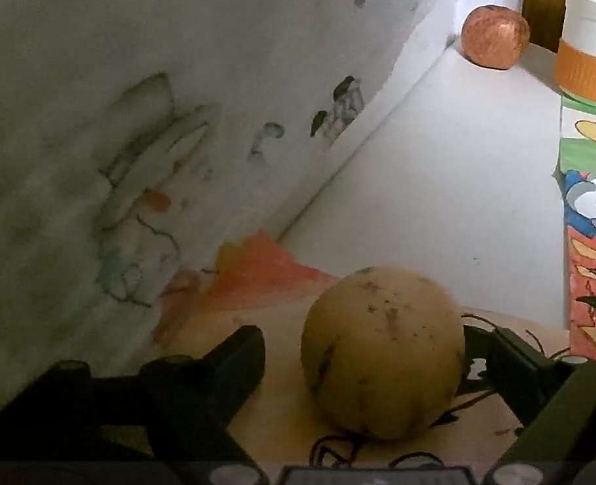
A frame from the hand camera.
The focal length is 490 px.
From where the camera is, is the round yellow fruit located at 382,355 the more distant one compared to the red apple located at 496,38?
No.
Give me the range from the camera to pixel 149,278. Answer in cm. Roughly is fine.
Estimated at 11cm.
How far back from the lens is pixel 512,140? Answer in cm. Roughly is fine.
Estimated at 30cm.
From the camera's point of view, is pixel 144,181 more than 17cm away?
No.
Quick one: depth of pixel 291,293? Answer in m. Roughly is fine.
That's 0.19m.
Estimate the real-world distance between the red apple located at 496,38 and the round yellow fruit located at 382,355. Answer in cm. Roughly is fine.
About 37cm, straight-line.
